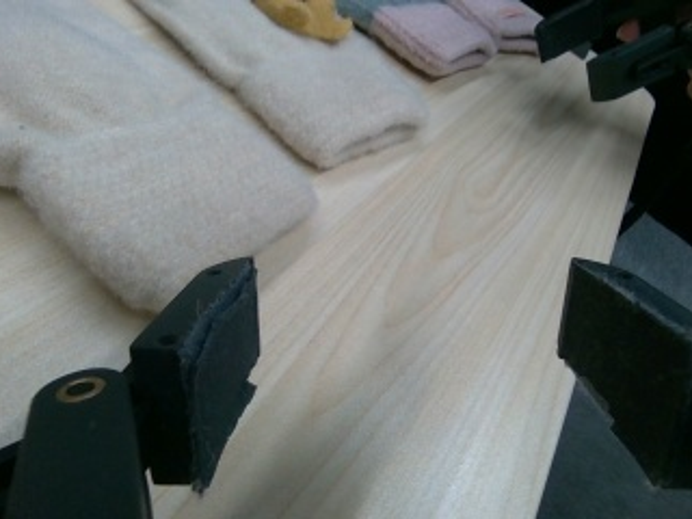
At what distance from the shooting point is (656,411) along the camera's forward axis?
0.233 feet

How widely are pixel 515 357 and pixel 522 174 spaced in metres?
0.12

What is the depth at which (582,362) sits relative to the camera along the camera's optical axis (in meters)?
0.09

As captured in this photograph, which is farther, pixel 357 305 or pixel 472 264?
pixel 472 264

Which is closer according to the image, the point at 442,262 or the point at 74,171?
the point at 74,171

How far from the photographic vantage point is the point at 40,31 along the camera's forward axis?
0.17m

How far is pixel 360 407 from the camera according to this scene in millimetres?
135

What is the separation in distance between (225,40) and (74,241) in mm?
127

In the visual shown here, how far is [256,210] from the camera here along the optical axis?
0.479 ft

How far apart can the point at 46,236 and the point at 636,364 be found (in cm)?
14.7

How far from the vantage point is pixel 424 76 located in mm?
268

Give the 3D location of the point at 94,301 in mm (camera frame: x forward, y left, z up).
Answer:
(129, 67, -11)

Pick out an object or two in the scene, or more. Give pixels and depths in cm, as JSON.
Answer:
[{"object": "cream cuff", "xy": [128, 184], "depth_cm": 13.3}]

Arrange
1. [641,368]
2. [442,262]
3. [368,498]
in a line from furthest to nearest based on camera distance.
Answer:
[442,262] > [368,498] > [641,368]

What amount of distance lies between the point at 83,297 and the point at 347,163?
0.368 feet

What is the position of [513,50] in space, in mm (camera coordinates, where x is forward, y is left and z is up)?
(335, -122, 152)

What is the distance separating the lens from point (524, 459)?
142 mm

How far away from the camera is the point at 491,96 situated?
0.28 meters
